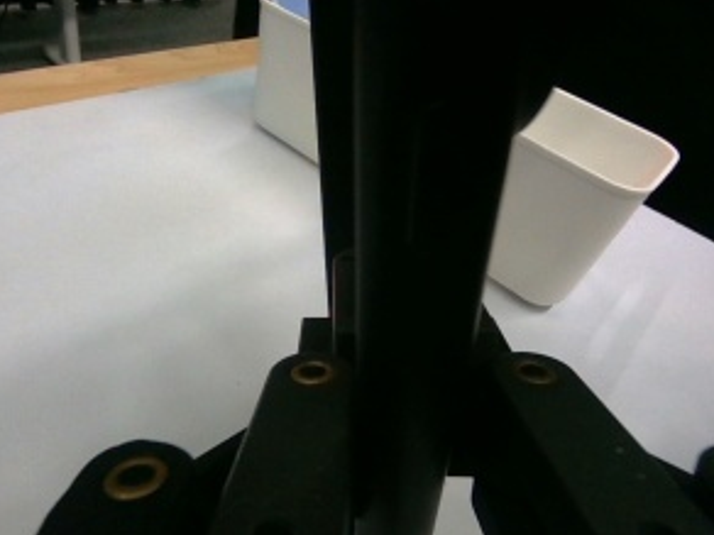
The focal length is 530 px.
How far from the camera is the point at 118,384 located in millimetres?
221

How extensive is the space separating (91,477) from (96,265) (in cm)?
23.6

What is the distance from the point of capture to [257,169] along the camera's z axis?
36.7cm

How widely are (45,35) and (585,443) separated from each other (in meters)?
2.228

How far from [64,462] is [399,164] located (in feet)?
0.645

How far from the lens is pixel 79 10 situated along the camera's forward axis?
204.8 cm

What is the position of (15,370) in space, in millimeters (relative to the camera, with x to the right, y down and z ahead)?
(-141, 42, 214)

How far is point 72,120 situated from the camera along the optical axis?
0.359 metres

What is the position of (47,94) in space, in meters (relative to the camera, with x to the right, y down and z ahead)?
(-0.247, -0.138, 0.415)

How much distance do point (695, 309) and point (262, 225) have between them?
11.79 inches

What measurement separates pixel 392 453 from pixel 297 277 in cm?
22.8

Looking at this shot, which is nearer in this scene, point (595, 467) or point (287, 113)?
point (595, 467)

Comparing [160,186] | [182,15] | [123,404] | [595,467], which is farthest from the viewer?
[182,15]

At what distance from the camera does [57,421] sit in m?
0.203

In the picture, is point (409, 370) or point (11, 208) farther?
point (11, 208)

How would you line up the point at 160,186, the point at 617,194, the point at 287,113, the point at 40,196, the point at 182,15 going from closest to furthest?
the point at 617,194 → the point at 40,196 → the point at 160,186 → the point at 287,113 → the point at 182,15

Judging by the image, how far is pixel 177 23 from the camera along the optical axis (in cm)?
221.7

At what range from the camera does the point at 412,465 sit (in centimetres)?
7.5

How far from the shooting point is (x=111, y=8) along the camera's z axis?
2147 millimetres

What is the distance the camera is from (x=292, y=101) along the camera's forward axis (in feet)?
1.215

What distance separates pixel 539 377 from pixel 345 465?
3.4 cm

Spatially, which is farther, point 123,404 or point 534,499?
point 123,404

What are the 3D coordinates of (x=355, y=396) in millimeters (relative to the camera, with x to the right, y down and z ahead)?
(0, 18, 73)
